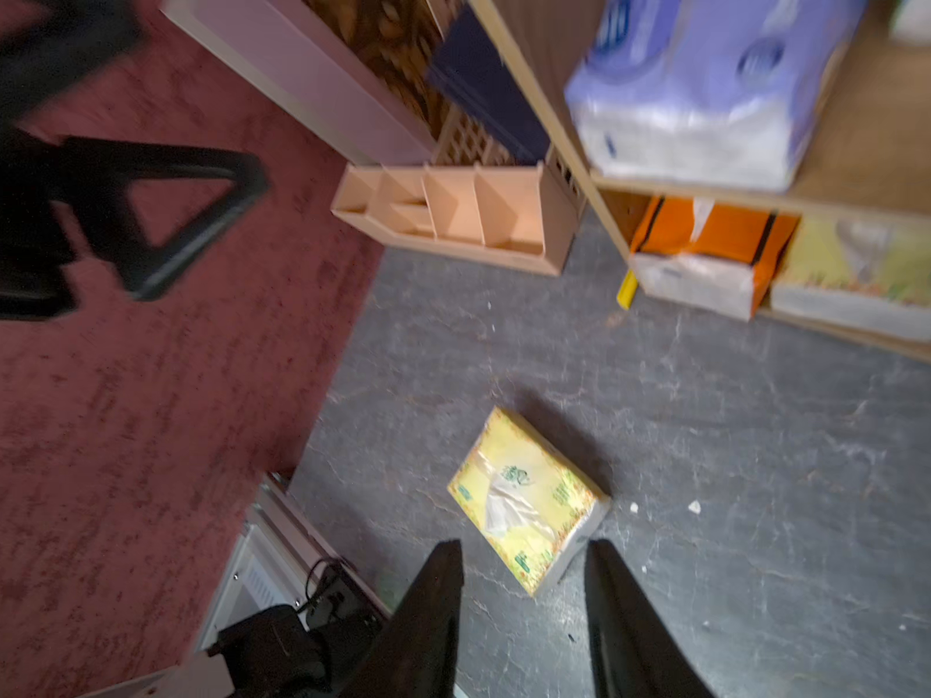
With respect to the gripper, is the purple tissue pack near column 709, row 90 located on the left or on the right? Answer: right
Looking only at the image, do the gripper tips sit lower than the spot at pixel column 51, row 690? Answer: no
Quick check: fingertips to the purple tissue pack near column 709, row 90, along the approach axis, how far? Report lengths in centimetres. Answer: 11.8
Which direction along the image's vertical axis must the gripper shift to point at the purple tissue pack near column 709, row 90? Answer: up
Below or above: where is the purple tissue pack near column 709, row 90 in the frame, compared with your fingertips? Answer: above
